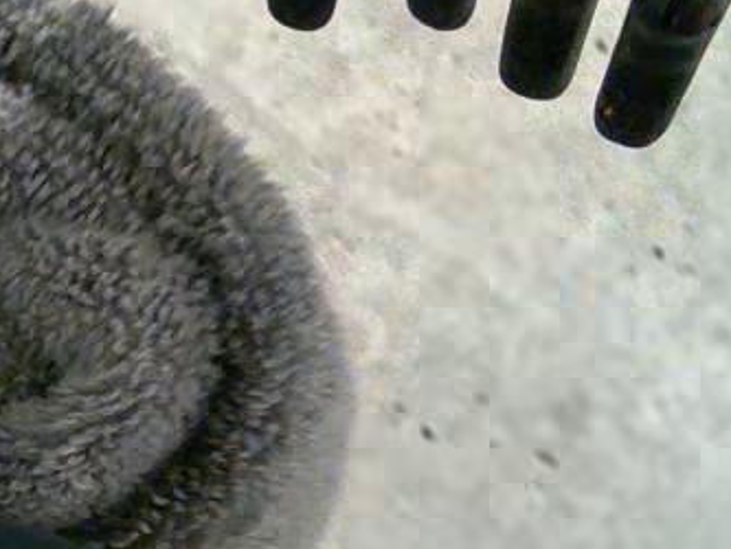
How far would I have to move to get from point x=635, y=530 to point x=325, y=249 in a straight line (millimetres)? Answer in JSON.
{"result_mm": 256}

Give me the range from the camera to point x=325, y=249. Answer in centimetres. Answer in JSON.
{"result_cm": 54.2}

